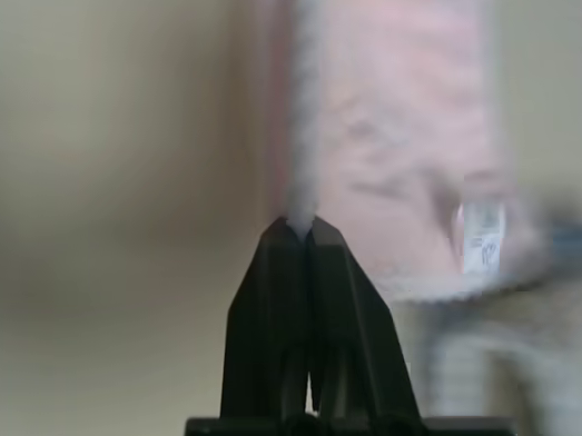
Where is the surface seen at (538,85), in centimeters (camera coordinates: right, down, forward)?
(16.2, -8.7, 29.3)

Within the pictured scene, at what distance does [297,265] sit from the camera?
3.92 inches

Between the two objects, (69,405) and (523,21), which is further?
(523,21)

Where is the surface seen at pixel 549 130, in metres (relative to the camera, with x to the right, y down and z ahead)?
(0.168, -0.057, 0.293)

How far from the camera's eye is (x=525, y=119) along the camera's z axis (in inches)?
11.22

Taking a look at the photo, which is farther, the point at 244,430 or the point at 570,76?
the point at 570,76

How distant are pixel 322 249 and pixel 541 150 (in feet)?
0.803

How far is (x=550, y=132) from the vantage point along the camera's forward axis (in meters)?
0.293

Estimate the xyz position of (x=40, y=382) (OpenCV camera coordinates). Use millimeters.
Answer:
(-102, 67, 174)

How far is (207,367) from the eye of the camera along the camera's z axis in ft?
0.654

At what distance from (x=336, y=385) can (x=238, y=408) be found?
0.020m

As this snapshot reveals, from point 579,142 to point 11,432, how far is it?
0.360 meters

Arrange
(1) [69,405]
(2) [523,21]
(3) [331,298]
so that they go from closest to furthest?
(3) [331,298] < (1) [69,405] < (2) [523,21]

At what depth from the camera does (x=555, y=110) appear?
29.8 centimetres

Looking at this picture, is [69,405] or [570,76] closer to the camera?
[69,405]

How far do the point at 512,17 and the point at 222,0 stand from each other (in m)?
0.197

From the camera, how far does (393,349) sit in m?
0.083

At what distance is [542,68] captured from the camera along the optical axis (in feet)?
0.974

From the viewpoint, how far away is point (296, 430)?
0.212 feet

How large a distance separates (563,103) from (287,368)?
12.05 inches

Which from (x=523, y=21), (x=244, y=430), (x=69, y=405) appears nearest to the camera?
(x=244, y=430)

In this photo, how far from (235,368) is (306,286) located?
0.025m

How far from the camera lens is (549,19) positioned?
0.306 meters
